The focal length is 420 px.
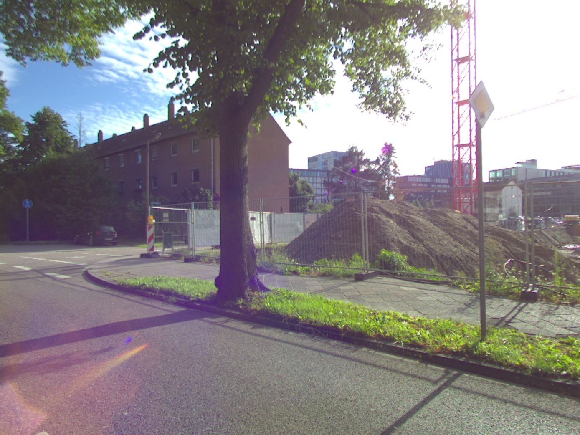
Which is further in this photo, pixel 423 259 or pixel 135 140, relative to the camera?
pixel 135 140

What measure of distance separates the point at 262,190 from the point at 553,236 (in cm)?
5089

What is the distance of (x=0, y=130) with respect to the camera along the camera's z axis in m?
37.1

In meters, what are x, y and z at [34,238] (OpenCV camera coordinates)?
(-20.07, 1.61, 32.71)

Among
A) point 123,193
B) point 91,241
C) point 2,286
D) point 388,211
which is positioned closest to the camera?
point 2,286

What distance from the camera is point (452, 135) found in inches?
1745

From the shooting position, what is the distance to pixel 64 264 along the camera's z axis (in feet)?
48.9

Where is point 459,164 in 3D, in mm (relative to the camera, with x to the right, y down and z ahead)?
(18597, -5680, 45593)

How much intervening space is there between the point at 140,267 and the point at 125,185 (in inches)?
1388

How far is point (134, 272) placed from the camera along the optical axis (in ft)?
38.0

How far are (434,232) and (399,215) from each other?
153 cm

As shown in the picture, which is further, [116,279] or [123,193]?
[123,193]

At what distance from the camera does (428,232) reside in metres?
16.4

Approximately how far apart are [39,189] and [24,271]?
23320 millimetres

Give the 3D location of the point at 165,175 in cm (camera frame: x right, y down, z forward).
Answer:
(-1184, -392, 3968)

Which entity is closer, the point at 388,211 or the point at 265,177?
the point at 388,211

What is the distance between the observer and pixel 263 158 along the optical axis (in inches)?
1536

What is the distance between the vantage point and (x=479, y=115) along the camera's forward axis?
15.9 ft

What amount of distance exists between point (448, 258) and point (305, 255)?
17.7 ft

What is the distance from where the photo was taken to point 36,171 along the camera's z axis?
3352cm

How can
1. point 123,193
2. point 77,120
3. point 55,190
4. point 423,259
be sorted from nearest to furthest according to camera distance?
1. point 423,259
2. point 55,190
3. point 77,120
4. point 123,193

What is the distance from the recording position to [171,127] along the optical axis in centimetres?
4347

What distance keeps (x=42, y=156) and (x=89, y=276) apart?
3319cm
